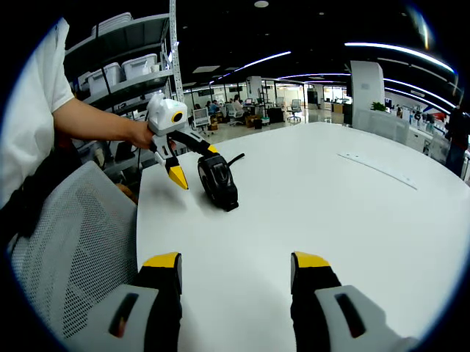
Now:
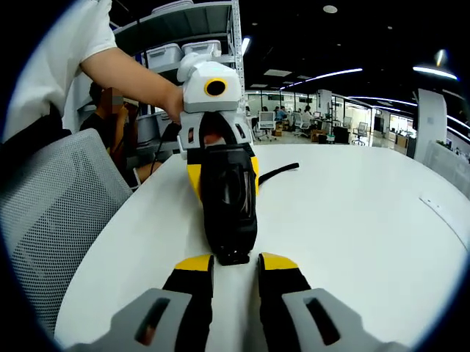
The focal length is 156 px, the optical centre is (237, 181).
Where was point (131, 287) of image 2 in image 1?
[188, 244]
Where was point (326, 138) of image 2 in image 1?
[261, 121]
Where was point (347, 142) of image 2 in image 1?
[283, 120]
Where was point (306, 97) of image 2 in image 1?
[236, 86]
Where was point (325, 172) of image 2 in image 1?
[263, 155]
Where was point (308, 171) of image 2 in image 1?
[254, 158]
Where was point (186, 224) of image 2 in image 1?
[195, 205]
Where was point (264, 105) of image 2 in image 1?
[196, 103]
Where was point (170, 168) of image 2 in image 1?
[153, 177]
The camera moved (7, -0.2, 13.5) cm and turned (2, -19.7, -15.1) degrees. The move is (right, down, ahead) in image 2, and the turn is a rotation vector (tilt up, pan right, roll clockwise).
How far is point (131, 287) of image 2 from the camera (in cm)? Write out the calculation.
Same point in image 1: (188, 244)
Lens distortion: too large to triangulate
Depth ≈ 8.6 cm
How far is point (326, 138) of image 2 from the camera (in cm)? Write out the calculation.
Same point in image 1: (261, 121)
Lens distortion: too large to triangulate
Depth ≈ 370.3 cm
